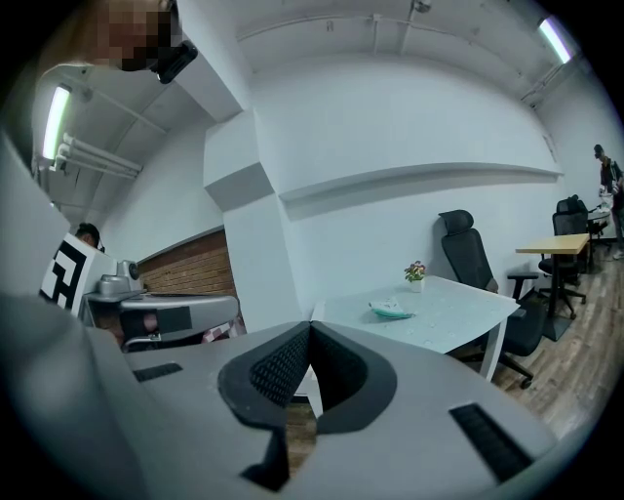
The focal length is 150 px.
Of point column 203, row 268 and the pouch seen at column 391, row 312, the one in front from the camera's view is the pouch seen at column 391, row 312.
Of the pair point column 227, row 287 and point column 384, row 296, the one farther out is point column 227, row 287.
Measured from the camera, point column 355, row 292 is 94.9 centimetres away.
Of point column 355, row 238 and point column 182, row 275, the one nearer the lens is point column 355, row 238.
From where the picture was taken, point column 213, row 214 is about 99.0 centimetres away.
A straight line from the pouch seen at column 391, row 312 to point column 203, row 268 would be 145.0 centimetres long.
